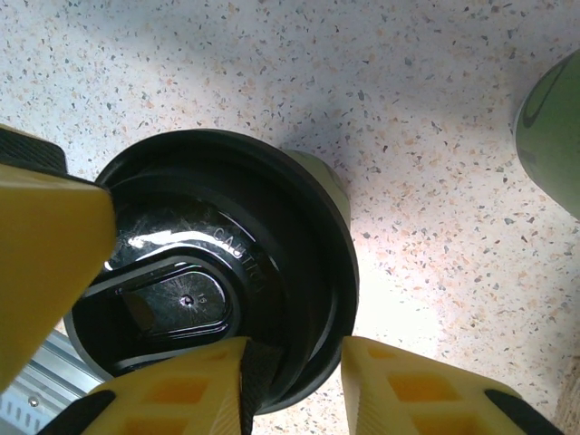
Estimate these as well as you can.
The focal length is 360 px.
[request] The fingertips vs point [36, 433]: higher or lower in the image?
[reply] Higher
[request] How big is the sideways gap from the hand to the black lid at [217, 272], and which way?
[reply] Left by 1.9 centimeters
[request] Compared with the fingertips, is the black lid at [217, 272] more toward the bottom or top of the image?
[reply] Top
